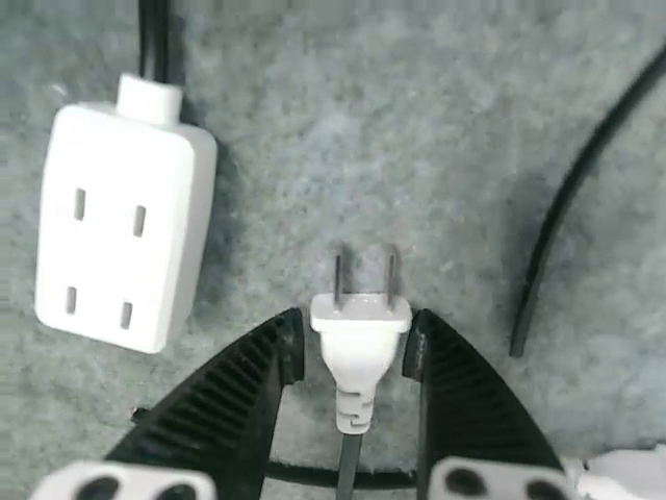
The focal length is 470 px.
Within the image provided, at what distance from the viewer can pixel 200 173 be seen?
0.097 metres

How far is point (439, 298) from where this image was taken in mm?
123

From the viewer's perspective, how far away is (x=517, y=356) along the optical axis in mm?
125

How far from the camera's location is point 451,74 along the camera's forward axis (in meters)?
0.098

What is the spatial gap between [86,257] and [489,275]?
9.2cm

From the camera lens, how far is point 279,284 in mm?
124

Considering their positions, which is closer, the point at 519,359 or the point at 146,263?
the point at 146,263

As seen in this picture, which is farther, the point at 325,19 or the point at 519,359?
the point at 519,359

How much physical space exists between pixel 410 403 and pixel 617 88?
0.317 feet

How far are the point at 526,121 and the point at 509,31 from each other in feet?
0.061

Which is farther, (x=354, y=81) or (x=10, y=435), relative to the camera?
(x=10, y=435)

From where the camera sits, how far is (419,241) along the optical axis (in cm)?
11.6

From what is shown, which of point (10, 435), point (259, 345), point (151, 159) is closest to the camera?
point (151, 159)

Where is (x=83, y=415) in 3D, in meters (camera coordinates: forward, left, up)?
(0.150, 0.082, -0.052)

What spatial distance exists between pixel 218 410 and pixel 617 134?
102mm

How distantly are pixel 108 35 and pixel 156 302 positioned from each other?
57 millimetres

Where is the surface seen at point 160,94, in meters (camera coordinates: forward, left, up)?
(0.094, 0.036, 0.032)

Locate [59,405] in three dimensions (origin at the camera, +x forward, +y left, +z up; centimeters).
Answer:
(14.9, 9.0, -4.9)

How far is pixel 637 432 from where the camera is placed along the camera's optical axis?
13.9cm

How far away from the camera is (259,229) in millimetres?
117

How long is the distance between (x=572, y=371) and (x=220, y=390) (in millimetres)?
95

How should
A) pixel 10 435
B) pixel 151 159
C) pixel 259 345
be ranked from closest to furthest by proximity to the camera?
pixel 151 159 < pixel 259 345 < pixel 10 435

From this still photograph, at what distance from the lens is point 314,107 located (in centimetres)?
10.3
